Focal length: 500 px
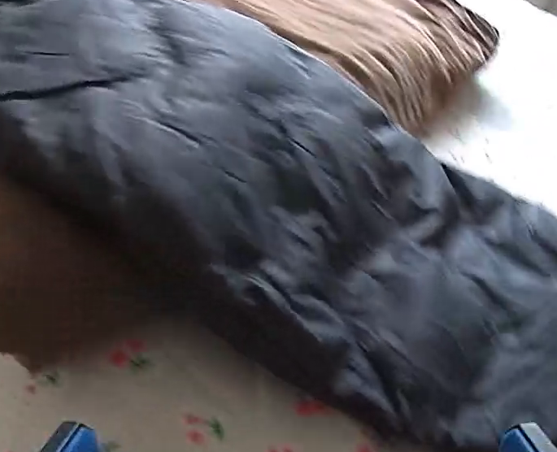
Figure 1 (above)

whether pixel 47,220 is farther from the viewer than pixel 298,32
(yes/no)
no
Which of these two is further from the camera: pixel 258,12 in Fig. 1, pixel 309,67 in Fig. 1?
pixel 258,12 in Fig. 1
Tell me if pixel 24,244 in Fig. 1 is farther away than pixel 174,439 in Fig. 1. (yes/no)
no
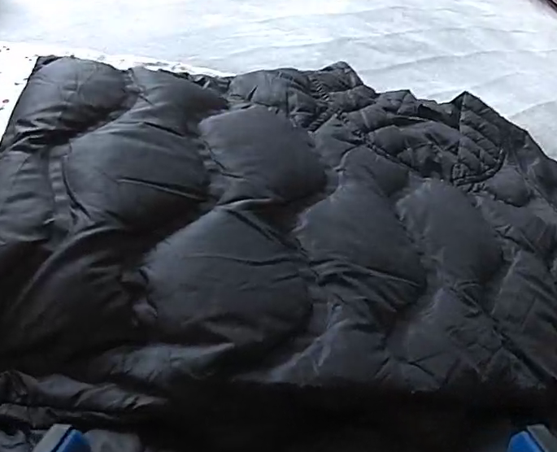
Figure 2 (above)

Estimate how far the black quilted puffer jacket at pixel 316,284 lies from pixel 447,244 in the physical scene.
85 mm
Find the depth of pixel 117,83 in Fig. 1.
150 mm
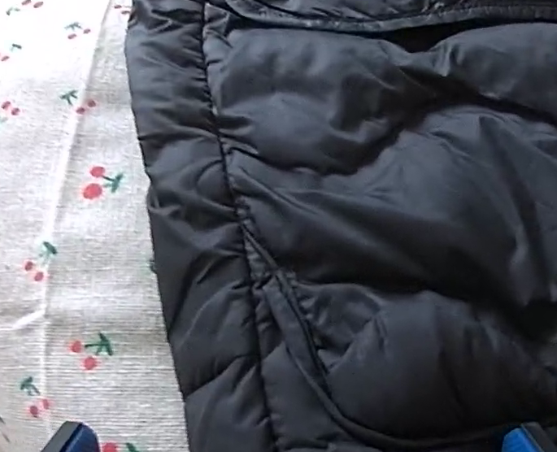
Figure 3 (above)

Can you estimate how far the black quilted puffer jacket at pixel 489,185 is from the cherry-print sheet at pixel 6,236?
160 mm
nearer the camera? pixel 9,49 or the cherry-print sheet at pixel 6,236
the cherry-print sheet at pixel 6,236
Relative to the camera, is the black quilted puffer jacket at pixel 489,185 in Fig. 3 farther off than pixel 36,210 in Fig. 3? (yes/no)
no
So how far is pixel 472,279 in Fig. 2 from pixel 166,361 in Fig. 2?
155 mm
